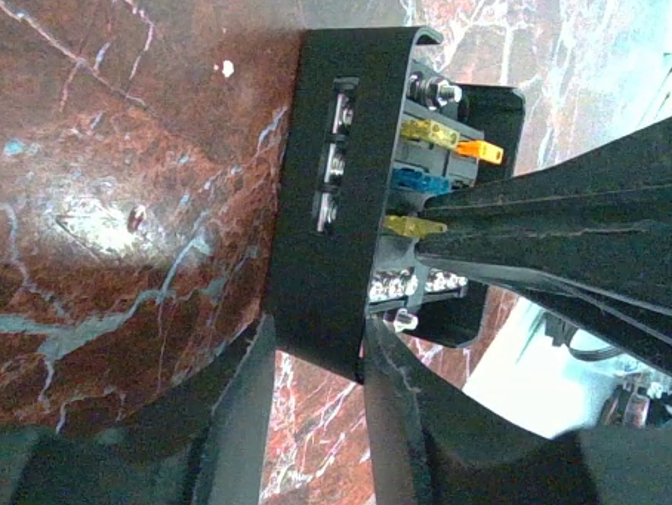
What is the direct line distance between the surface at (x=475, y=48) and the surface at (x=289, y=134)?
roughly 11.7 centimetres
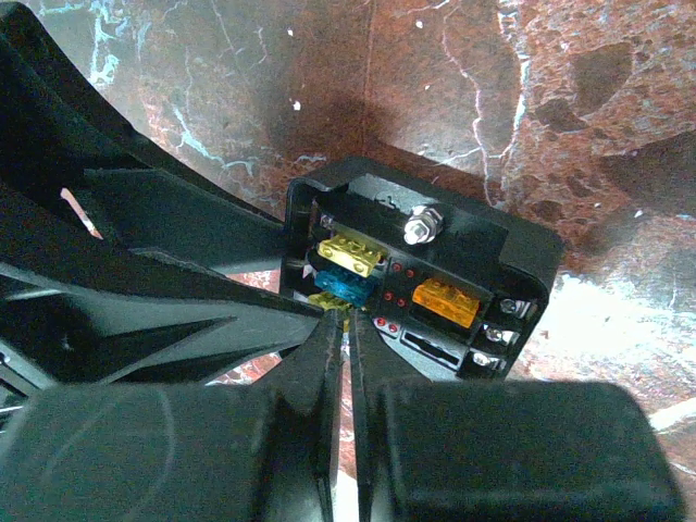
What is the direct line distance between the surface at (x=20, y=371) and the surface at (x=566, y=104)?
roughly 15.8 centimetres
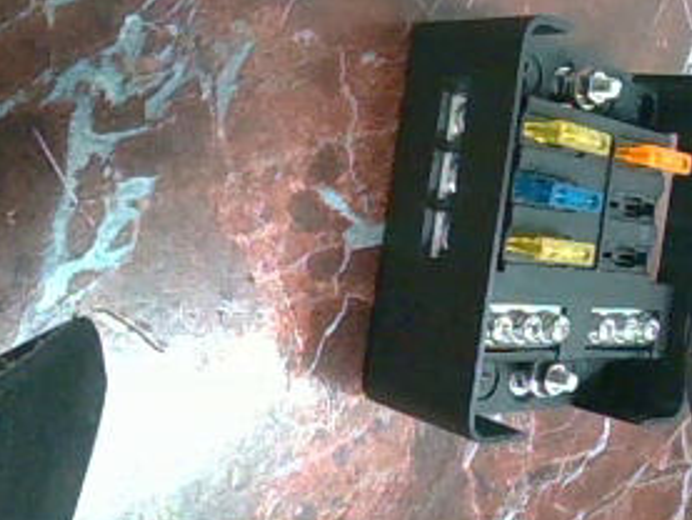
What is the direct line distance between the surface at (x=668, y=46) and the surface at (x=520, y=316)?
roughly 11.5 centimetres
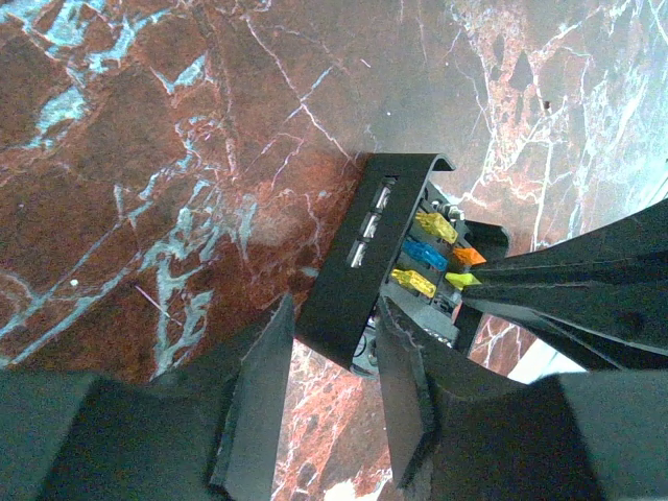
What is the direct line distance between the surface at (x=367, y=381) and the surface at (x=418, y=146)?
roughly 11.7 centimetres
